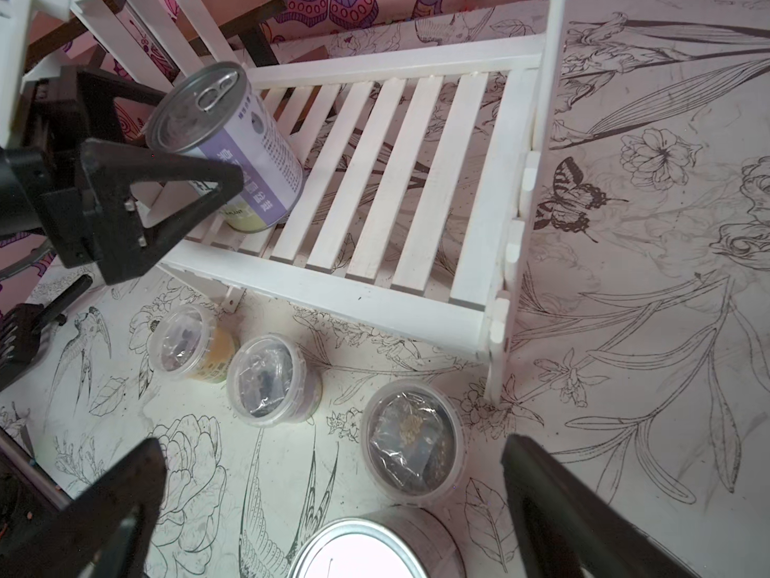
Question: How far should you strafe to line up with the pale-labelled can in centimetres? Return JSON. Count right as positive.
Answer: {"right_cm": -5.7}

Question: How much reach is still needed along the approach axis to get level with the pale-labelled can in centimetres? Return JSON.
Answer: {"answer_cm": 16.0}

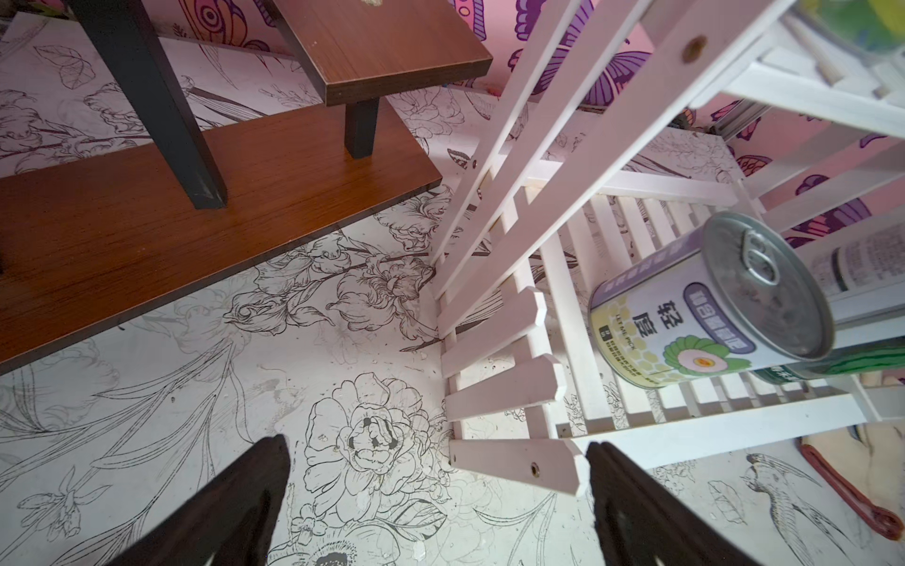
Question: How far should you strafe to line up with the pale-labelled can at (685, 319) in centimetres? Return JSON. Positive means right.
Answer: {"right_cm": 12.3}

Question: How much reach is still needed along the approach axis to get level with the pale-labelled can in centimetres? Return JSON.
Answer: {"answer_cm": 7.0}

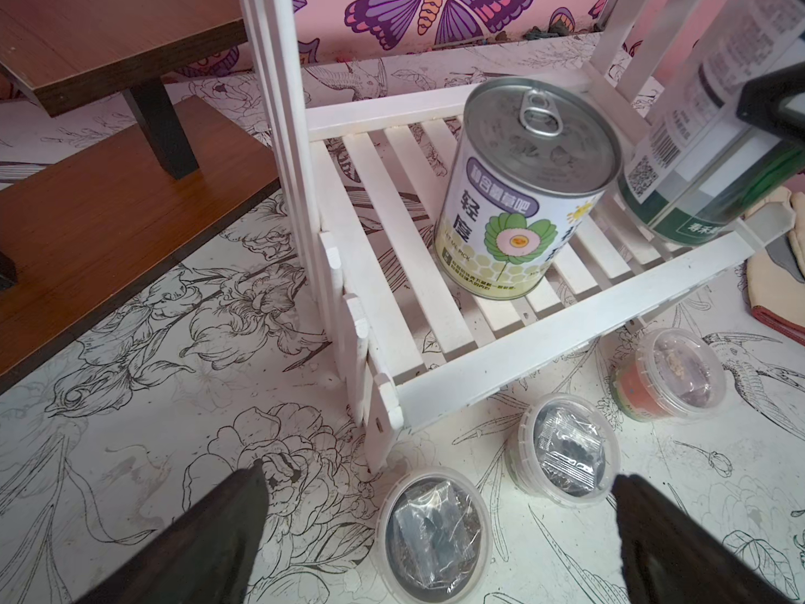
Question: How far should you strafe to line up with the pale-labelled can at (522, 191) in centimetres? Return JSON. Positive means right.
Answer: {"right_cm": 3.3}

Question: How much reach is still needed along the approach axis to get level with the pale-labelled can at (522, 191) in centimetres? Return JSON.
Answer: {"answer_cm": 8.6}

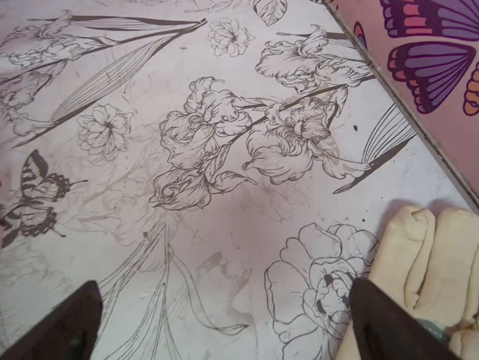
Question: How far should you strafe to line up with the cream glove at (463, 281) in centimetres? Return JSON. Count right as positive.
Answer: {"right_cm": 16.5}

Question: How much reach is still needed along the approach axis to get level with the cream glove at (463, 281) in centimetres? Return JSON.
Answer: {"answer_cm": 6.2}

